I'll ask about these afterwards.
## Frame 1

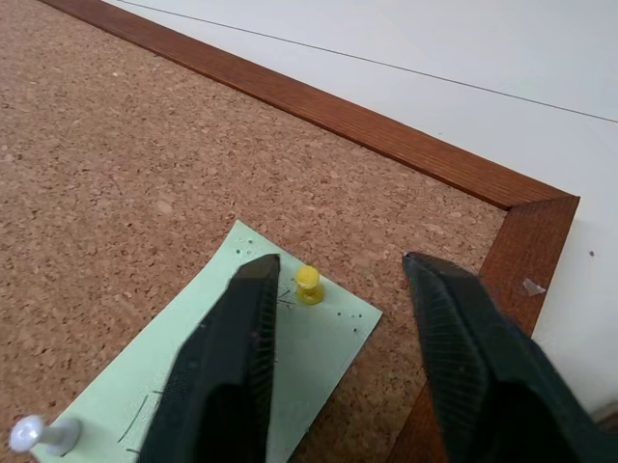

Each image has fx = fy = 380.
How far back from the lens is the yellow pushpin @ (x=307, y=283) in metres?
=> 0.100 m.
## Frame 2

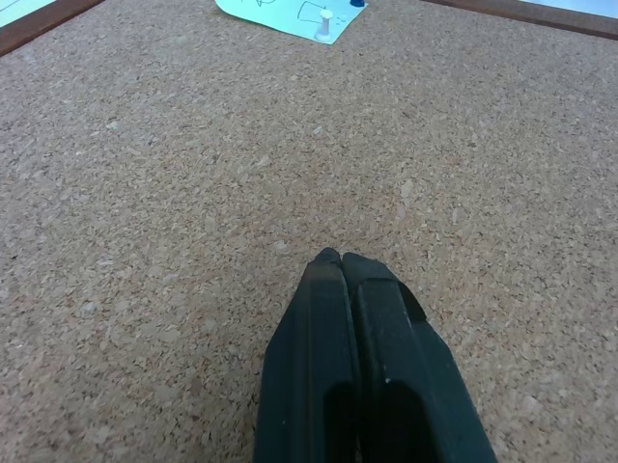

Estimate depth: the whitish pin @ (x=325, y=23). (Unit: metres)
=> 0.182 m.
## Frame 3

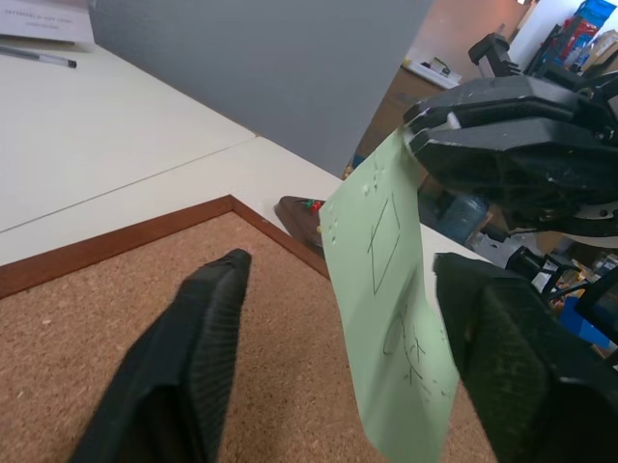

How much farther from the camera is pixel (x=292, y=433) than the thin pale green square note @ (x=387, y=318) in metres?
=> 0.073 m.
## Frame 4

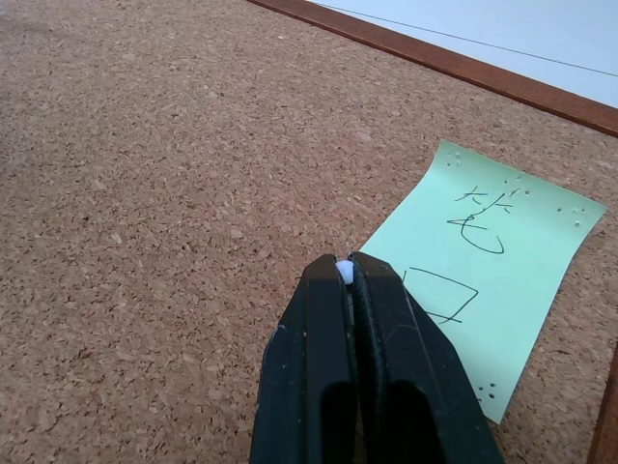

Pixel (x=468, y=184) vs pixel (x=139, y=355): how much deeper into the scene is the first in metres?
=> 0.038 m.
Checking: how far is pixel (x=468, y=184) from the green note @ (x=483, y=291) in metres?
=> 0.043 m.
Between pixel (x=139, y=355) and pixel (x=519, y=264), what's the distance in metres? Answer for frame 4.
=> 0.110 m.
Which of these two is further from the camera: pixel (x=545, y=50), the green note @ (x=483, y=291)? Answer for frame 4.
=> Pixel (x=545, y=50).
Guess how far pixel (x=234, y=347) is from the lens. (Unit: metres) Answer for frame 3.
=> 0.089 m.
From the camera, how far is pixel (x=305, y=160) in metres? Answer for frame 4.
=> 0.141 m.
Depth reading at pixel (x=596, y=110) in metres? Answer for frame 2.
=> 0.156 m.
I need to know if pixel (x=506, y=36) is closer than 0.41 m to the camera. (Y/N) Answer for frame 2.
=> Y.
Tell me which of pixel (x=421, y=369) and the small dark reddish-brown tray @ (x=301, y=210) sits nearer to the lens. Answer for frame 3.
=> Pixel (x=421, y=369).
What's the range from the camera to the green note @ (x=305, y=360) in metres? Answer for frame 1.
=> 0.100 m.
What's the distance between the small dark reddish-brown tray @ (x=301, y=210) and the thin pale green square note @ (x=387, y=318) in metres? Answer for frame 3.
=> 0.280 m.
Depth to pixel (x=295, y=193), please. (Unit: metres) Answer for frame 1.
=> 0.133 m.
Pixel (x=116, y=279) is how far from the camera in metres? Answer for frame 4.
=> 0.108 m.
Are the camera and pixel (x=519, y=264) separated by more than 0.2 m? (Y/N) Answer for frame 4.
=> N.
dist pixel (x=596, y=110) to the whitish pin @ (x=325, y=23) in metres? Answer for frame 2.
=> 0.125 m.
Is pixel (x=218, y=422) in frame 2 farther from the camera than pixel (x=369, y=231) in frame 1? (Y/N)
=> N.
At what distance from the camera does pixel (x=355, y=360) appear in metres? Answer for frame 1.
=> 0.100 m.
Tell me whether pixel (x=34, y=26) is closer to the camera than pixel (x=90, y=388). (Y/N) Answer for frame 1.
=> N.
